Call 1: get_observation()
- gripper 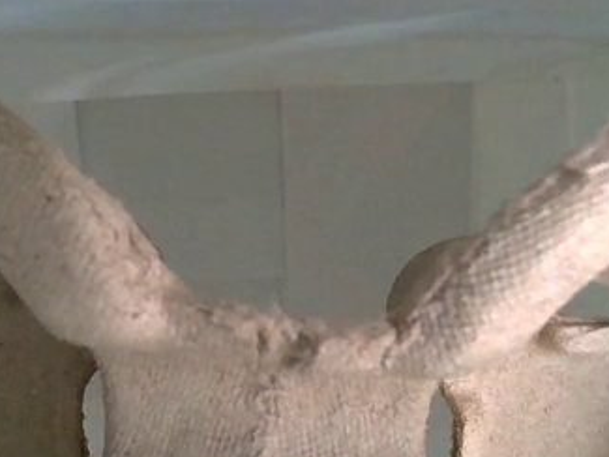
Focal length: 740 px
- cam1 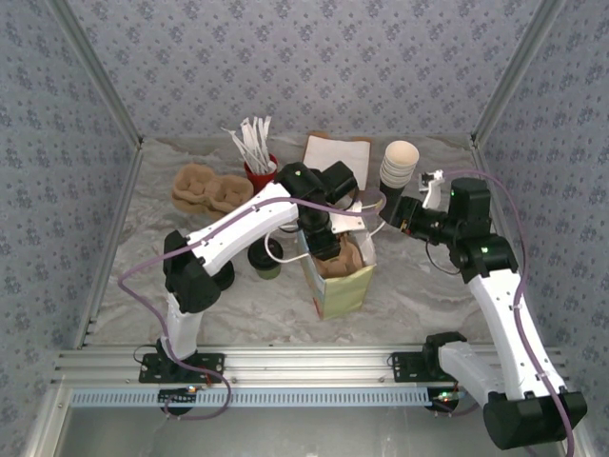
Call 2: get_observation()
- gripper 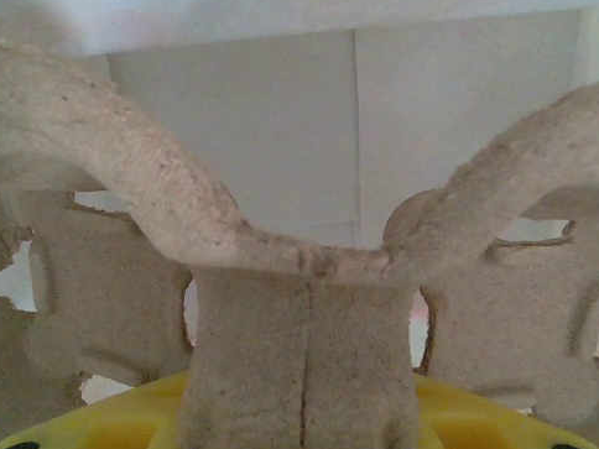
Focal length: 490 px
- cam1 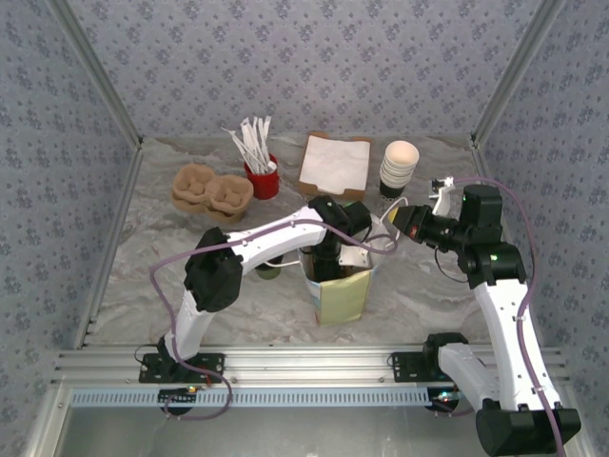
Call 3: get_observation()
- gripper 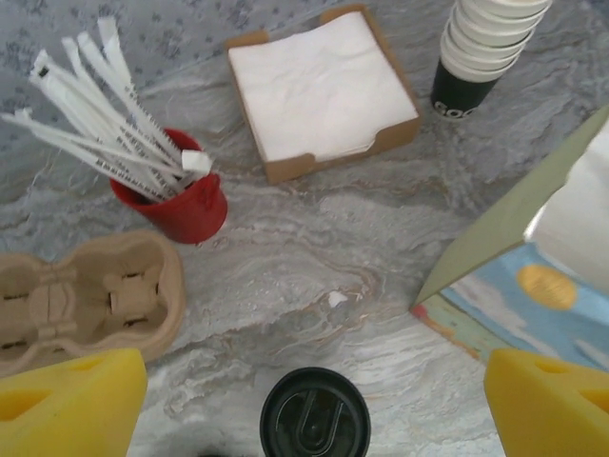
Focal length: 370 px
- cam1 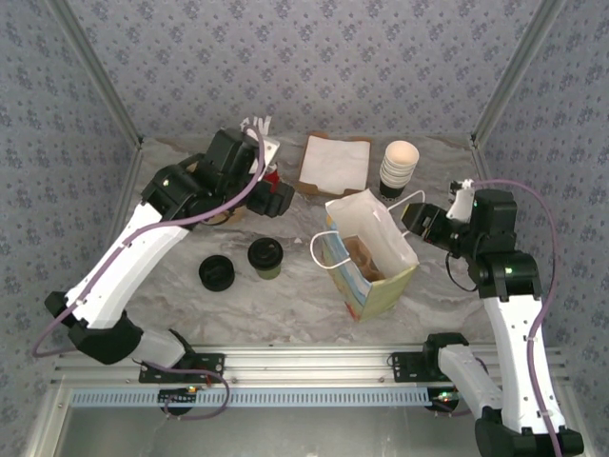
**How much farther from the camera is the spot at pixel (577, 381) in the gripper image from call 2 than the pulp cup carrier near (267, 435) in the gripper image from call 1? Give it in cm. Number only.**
3.9

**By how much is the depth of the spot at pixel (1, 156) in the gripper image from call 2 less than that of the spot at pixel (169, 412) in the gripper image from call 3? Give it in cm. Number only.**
34.1

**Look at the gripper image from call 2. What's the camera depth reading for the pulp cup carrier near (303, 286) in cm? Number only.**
5.9

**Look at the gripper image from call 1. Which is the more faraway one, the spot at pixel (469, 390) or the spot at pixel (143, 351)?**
spot at pixel (469, 390)

